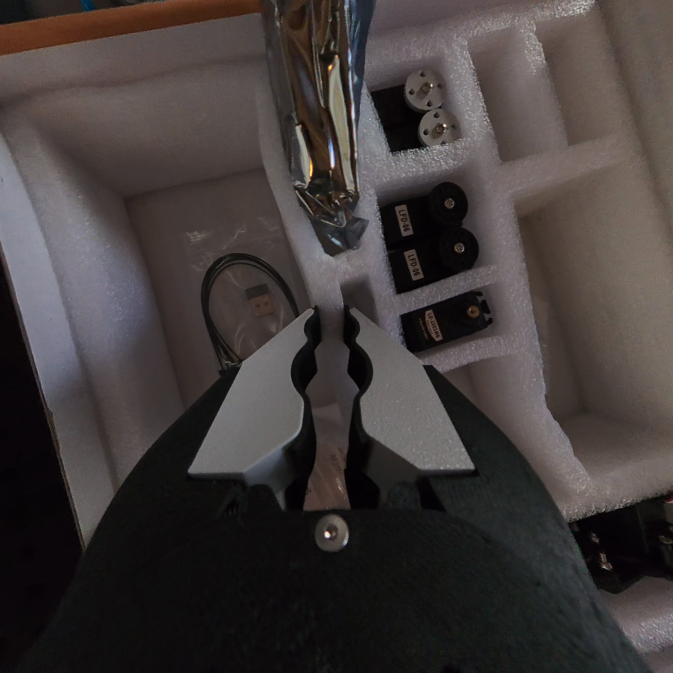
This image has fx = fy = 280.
The real-world distance between point [273, 246] and point [375, 341] is approximately 11 cm.
The distance separating point [640, 132] and point [415, 194] is roughly 11 cm.
Relative to the camera, point [134, 341] is deeper than point [300, 132] by 4 cm.
From the viewpoint of this photo, point [640, 132] is 14 cm away.
The actual distance between point [300, 132] and point [414, 137] is close to 7 cm.
